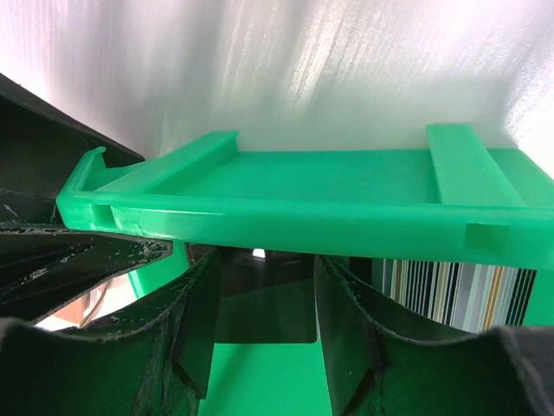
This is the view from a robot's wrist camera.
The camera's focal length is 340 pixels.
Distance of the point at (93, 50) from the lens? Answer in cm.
16 cm
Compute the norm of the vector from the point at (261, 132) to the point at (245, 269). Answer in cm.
7 cm
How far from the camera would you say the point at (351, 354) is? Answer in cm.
8 cm
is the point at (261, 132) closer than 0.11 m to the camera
no
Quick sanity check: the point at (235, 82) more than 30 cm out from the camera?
no
